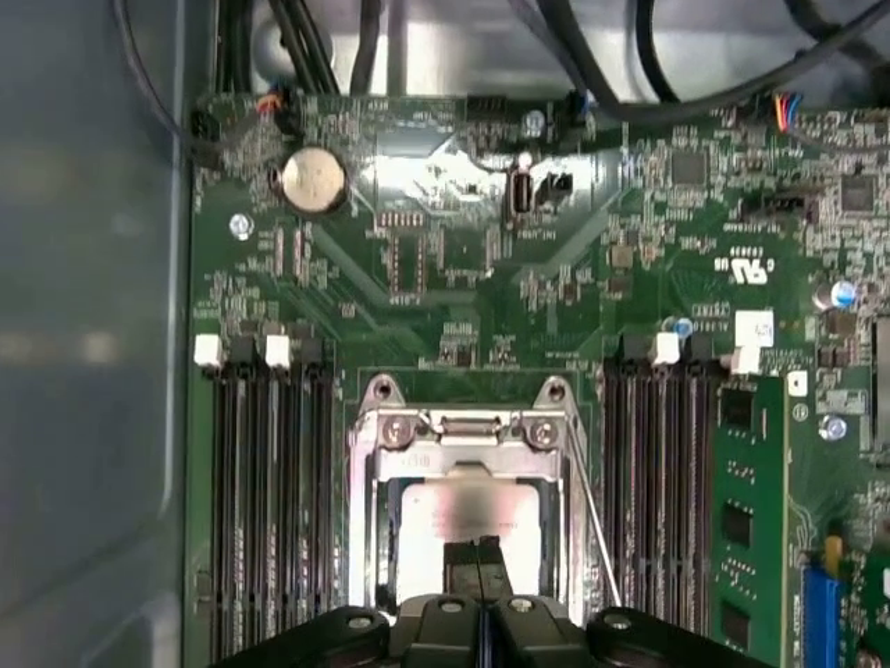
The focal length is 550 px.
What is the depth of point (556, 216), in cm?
18.0
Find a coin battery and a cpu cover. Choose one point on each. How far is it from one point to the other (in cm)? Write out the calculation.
Coin battery: pixel (313, 180), depth ≈ 17.2 cm
Cpu cover: pixel (466, 436), depth ≈ 17.1 cm
Offset across the image ≈ 9.3 cm
Depth offset = 17.2 - 17.1 = 0.1 cm
Straight-line distance = √(offset across the image² + depth offset²) = √(9.3² + 0.1²) = 9.3 cm
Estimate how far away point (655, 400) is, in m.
0.175
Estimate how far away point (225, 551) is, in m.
0.172
